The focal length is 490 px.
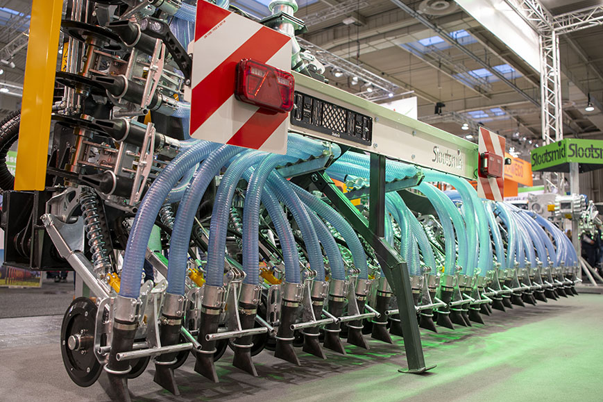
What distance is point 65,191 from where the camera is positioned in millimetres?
2370

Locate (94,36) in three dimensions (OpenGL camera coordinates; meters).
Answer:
(-0.90, 0.71, -2.12)

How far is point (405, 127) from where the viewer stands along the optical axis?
2869 millimetres

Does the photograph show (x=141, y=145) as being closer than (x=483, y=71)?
Yes

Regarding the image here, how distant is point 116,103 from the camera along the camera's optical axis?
213 centimetres

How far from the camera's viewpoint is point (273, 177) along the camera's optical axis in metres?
2.75

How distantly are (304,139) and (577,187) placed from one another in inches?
337

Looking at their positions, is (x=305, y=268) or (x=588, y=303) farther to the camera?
(x=588, y=303)

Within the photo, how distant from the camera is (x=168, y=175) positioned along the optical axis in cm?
208

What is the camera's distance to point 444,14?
11085 millimetres

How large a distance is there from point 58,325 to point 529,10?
10375 mm

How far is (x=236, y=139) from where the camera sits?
6.44 feet

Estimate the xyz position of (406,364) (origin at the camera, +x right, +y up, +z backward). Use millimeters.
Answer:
(612, -959, -2854)

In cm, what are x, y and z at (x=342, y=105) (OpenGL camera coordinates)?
(20, 47, -247)

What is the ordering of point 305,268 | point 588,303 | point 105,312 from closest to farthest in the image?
1. point 105,312
2. point 305,268
3. point 588,303

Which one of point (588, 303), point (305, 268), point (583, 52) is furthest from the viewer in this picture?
point (583, 52)

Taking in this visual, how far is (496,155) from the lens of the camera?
3589 mm

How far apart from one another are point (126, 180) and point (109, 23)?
0.69 m

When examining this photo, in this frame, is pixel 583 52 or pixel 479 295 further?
pixel 583 52

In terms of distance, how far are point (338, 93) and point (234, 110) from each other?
67 centimetres

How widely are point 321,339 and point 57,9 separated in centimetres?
238

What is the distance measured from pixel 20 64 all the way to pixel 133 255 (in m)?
14.9

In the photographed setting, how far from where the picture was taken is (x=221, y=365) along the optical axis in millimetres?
2752
